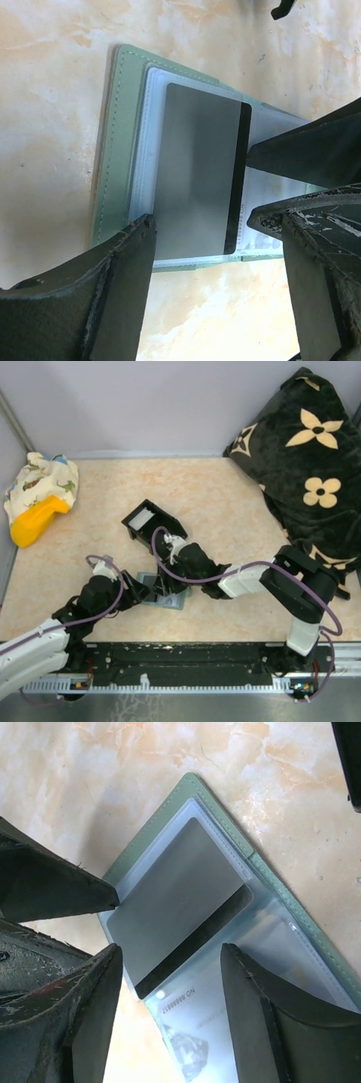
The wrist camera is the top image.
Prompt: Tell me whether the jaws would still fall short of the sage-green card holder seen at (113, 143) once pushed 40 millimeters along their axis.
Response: no

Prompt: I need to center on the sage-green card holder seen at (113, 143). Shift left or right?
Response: left

